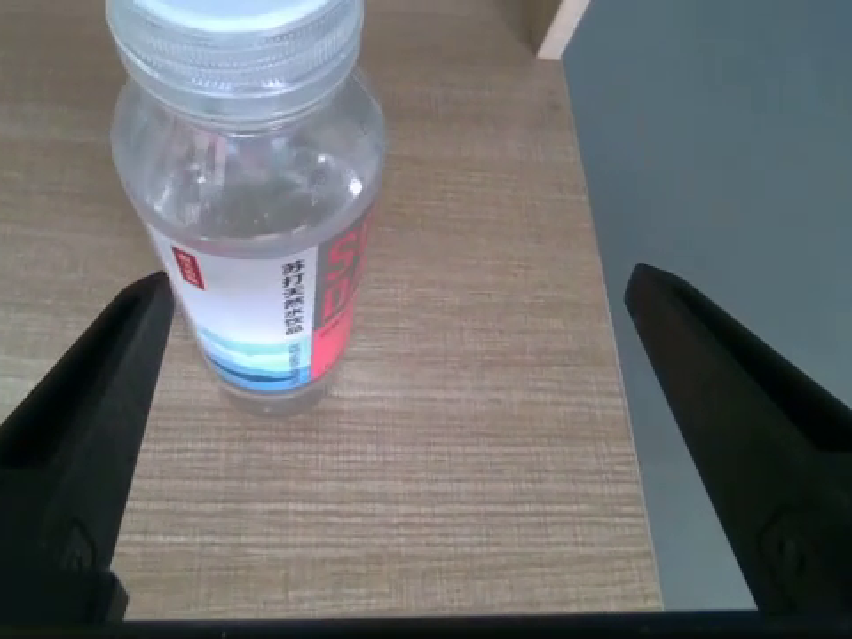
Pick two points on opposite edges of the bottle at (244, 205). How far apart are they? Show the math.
True size ≈ 4.8 cm
Opposite edges: (138, 210), (374, 201)
Apparent size = √((374 - 138)² + (210 - 201)²) = 236 px
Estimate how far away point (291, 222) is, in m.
0.114
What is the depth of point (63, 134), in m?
0.293
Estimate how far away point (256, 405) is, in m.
0.228
